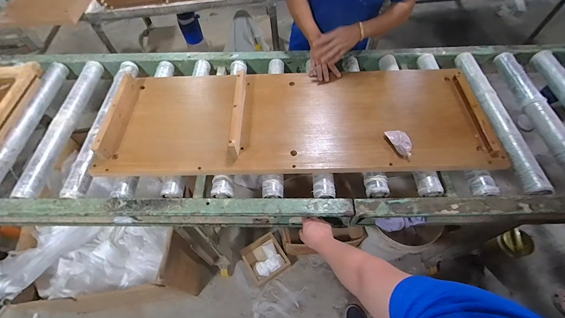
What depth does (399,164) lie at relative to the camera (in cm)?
74.2

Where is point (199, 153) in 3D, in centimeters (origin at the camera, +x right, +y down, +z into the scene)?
(-24.9, -1.6, 78.9)

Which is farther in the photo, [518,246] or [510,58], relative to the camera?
[518,246]

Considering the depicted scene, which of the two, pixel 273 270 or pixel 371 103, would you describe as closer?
pixel 371 103

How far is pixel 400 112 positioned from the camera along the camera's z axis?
880 mm

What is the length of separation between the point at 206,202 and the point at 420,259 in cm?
106.4

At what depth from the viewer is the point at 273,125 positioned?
32.91 inches

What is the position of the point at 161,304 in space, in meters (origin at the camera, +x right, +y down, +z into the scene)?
(-0.571, 0.683, 1.246)

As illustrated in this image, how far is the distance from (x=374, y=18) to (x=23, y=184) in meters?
1.238

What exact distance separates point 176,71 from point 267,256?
3.162 ft

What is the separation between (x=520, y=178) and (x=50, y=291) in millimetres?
1641

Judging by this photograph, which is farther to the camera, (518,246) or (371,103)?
(518,246)

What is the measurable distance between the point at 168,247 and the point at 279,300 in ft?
1.902

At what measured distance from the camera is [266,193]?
2.463 ft

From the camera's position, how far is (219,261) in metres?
1.248

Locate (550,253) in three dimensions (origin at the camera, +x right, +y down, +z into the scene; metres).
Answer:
(1.279, 0.450, 1.261)

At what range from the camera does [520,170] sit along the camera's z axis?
0.753 metres

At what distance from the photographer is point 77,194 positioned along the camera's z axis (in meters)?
0.778

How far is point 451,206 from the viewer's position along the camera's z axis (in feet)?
2.327

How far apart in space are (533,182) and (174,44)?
7.320ft

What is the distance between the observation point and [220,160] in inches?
30.12

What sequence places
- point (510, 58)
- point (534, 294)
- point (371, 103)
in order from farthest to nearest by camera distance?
point (534, 294) > point (510, 58) > point (371, 103)

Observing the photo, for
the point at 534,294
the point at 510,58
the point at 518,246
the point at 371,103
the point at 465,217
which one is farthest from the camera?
the point at 534,294
